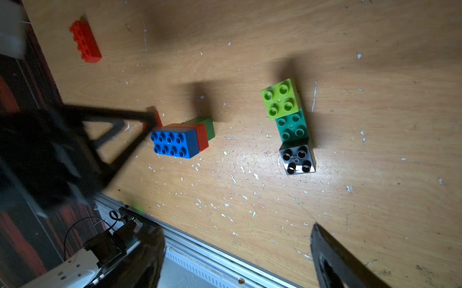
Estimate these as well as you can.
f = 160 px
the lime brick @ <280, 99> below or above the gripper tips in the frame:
Above
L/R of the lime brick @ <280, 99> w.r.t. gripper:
Right
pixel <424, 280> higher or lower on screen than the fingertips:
Lower
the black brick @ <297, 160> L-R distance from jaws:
Right: 6.7 centimetres
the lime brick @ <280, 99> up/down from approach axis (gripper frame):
Up: 5.2 centimetres
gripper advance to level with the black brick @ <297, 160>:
8.6 centimetres
